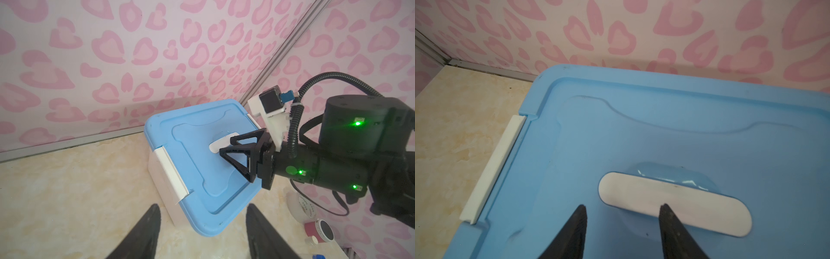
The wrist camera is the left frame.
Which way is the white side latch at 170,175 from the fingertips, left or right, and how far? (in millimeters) Around 51 millimeters left.
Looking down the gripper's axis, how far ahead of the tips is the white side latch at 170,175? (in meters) 0.129 meters from the fingertips.
